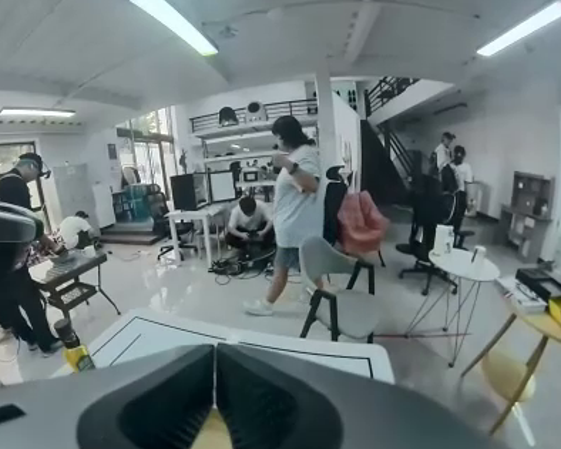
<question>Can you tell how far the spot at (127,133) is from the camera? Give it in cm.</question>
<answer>471 cm</answer>
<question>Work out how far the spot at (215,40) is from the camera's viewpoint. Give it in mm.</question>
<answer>2118 mm</answer>
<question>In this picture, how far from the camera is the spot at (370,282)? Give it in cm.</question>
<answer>138 cm</answer>
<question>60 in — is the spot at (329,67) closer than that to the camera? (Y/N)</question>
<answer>N</answer>
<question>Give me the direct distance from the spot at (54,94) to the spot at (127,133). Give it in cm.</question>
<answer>341 cm</answer>
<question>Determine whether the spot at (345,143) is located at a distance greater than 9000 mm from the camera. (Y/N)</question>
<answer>N</answer>
